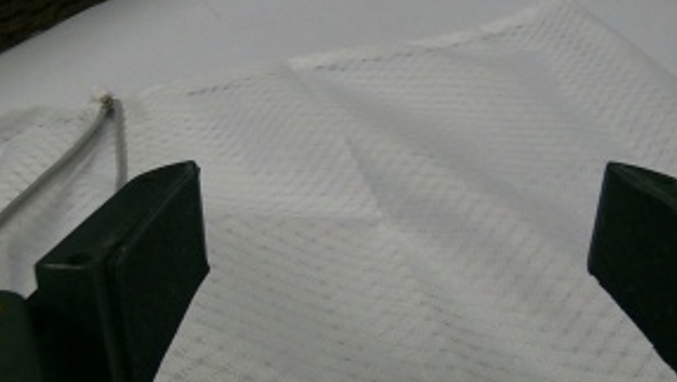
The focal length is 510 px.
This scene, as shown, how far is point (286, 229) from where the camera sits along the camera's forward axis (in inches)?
8.71

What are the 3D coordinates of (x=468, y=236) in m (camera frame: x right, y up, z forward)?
(0.054, -0.019, 0.213)

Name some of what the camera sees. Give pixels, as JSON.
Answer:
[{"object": "mesh", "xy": [385, 182]}]

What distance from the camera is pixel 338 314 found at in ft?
0.628

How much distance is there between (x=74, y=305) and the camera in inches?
2.60

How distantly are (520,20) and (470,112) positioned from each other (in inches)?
4.35

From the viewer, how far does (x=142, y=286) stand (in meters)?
0.074

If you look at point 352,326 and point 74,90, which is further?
point 74,90

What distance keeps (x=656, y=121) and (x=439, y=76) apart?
11.5 cm

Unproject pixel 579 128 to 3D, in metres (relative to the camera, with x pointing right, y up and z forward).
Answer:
(0.124, 0.032, 0.260)

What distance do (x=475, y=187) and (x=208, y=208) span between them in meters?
0.121

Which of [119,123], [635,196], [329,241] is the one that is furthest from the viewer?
[119,123]

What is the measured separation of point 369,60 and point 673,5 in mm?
228

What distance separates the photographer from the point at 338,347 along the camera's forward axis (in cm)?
18.2

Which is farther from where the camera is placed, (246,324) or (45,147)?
(45,147)

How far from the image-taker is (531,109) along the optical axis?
0.272 metres

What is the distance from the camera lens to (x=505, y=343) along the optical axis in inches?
7.10

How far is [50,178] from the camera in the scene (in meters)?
0.244
